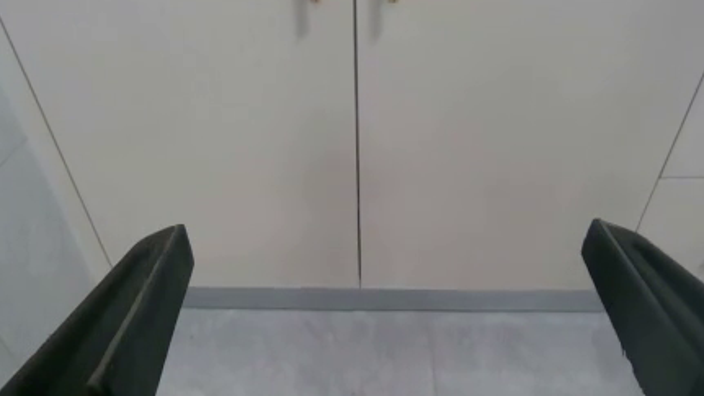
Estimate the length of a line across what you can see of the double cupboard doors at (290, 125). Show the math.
Real size ≈ 83.4 cm
Endpoints: (49, 125), (678, 125)
Size in the image = 678 − 49 = 629 px
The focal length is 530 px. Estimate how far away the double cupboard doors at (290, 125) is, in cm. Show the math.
Depth = focal length × real size ÷ size in the image = 530 × 83.4 ÷ 629 = 70.3 cm
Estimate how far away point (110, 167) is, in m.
0.750
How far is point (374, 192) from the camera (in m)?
0.777
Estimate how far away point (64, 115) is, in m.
0.694
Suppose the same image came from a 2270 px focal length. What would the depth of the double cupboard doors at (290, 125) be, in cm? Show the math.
Depth = focal length × real size ÷ size in the image = 2270 × 83.4 ÷ 629 = 301.0 cm
